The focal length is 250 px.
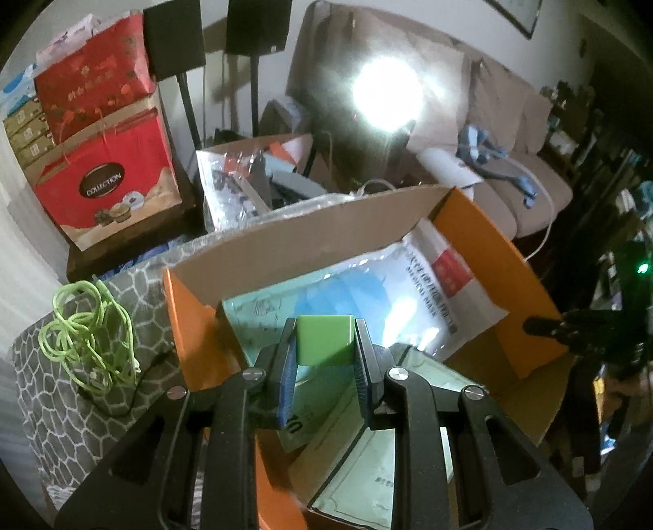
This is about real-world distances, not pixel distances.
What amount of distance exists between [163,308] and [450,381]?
0.266m

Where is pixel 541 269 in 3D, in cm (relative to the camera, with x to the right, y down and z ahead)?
(138.7, 4.1, 117.0)

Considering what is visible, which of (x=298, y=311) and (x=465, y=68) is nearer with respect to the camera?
(x=298, y=311)

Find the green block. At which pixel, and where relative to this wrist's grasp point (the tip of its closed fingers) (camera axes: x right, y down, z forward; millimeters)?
[324, 338], offset (0, -1, -22)

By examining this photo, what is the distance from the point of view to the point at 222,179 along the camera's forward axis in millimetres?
554

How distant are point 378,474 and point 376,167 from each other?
52.3 centimetres

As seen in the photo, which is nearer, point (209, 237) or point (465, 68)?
point (209, 237)

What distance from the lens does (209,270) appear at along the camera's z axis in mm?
180

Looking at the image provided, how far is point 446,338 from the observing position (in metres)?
0.228

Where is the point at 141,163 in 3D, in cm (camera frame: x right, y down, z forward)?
(-38.2, -20.8, 39.5)

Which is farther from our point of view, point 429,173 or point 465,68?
point 465,68

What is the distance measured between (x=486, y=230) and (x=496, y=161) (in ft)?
3.320

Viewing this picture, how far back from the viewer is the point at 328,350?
4.20 inches

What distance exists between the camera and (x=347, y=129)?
22.95 inches

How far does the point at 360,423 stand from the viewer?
0.412 feet

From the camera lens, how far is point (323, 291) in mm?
229

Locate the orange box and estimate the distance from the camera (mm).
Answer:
(489, 252), 233 mm

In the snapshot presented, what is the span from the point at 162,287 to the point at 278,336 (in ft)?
0.475

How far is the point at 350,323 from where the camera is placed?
0.111m
